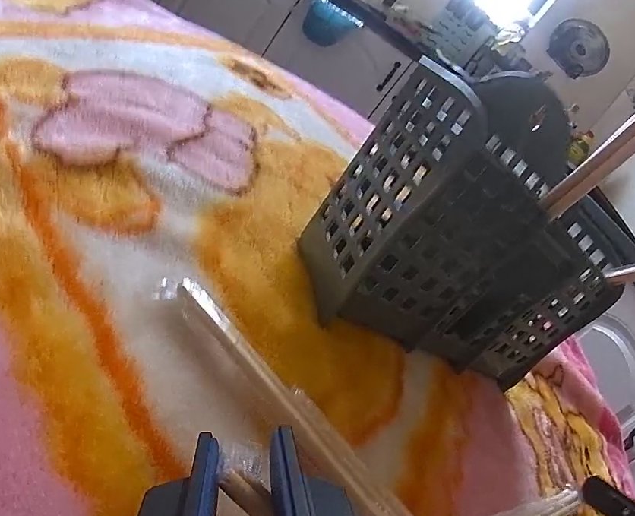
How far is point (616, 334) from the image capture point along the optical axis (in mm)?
764

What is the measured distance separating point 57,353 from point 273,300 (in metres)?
0.10

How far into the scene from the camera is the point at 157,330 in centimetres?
15.3

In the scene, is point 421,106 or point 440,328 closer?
point 421,106

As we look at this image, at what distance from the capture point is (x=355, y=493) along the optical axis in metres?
0.14

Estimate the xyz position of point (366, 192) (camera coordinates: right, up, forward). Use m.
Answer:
(0.024, 0.032, 0.226)

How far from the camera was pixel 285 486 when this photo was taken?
8.7 cm

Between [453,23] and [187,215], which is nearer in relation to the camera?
[187,215]

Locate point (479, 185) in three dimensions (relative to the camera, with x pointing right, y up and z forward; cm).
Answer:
(6.8, 3.2, 18.8)

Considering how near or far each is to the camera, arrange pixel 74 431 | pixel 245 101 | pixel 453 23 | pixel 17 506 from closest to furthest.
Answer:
pixel 17 506 → pixel 74 431 → pixel 245 101 → pixel 453 23

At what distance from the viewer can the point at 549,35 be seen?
1.82 meters

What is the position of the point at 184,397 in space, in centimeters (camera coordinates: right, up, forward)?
(-4.2, -4.4, 14.0)

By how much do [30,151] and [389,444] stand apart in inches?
8.06

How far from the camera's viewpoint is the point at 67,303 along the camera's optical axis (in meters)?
0.14

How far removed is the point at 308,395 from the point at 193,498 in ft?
0.32

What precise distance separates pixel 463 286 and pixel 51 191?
7.72 inches

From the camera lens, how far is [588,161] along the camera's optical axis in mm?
180

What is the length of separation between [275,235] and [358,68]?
4.540 ft

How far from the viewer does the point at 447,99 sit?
7.66 inches

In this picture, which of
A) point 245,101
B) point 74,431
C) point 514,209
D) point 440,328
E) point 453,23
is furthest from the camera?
point 453,23

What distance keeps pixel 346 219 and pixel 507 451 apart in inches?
6.54

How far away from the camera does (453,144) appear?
0.606 feet

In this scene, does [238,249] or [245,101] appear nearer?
[238,249]
